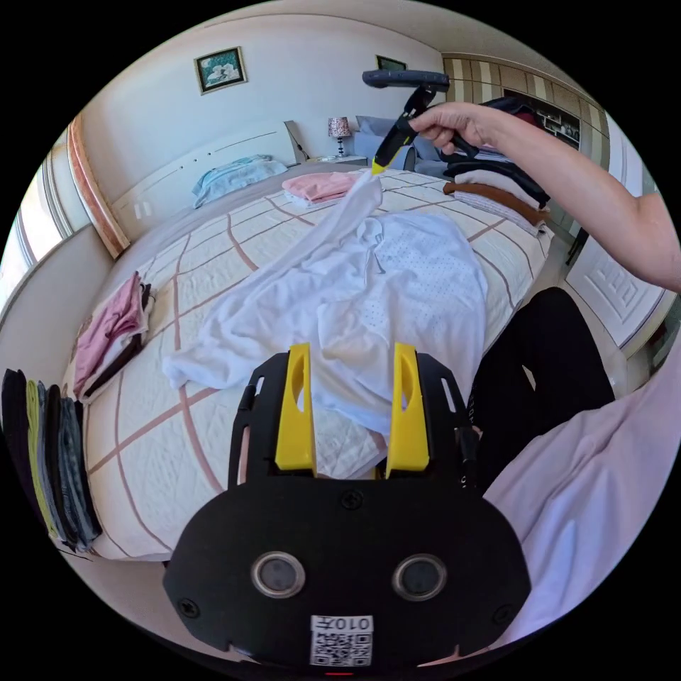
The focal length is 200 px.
(1) How far back from point 225,409 is point 504,324 along the optical axis? Use mm. A rough figure will do.
Solution: Roughly 131 mm
(2) please estimate depth for point 477,302
Use mm. A rough figure will do.
Solution: Roughly 319 mm
(3) Which one is more distant from the lens: point 389,266 or point 198,207?
Solution: Point 198,207
